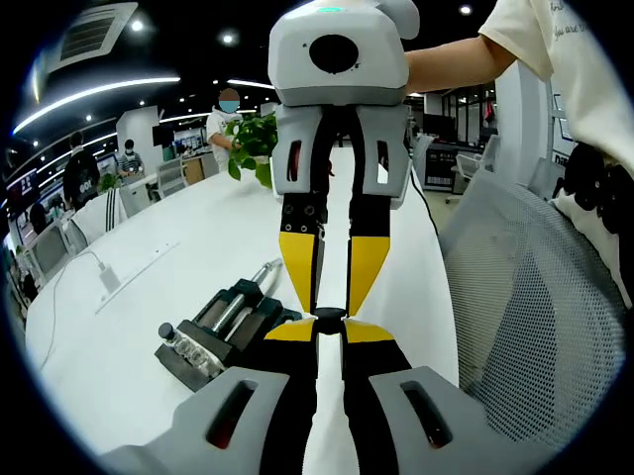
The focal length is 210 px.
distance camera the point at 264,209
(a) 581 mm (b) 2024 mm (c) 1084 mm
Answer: a
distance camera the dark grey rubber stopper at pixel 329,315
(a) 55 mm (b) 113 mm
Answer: b
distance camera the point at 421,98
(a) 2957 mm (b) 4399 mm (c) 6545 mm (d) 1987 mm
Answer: b
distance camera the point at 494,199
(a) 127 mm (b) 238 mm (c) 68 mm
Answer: b
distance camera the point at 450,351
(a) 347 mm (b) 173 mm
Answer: b
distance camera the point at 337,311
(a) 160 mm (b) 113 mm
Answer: b
